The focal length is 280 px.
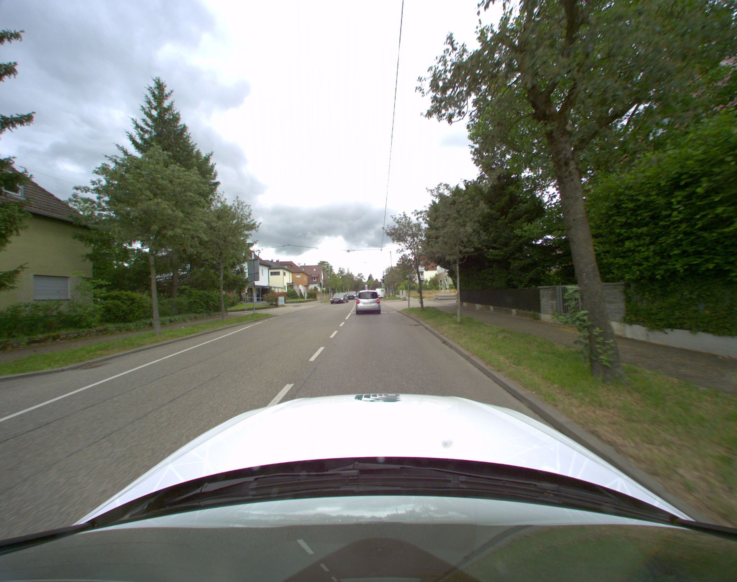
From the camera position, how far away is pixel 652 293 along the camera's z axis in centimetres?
590

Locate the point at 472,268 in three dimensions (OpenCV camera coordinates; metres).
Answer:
(5.75, -1.20, 16.03)

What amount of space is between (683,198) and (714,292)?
1.71 metres

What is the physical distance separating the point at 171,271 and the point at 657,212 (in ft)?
77.2

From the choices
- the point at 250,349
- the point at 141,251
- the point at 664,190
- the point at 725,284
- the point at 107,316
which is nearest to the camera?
the point at 725,284

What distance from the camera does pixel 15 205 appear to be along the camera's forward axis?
30.4 ft

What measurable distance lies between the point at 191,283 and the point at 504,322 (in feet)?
61.7

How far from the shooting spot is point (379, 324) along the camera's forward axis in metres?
12.1

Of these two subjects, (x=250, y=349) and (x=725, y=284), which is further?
(x=250, y=349)

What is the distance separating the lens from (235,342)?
891 centimetres

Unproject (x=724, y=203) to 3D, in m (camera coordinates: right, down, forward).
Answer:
(5.61, -1.36, 4.41)

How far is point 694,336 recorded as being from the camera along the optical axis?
5.12m

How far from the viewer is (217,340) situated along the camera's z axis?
31.6 feet

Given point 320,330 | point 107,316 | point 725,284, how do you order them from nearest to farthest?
point 725,284, point 320,330, point 107,316

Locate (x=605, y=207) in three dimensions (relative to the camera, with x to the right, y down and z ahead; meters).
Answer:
(5.38, -1.89, 6.41)

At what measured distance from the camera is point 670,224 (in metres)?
5.16

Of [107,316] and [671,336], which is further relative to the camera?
[107,316]

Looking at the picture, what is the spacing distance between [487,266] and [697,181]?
10733mm

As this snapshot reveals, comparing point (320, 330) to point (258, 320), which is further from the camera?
point (258, 320)

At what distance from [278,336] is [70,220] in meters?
18.3

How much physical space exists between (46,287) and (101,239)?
4.05m

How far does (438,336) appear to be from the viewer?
352 inches

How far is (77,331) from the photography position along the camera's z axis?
1058cm
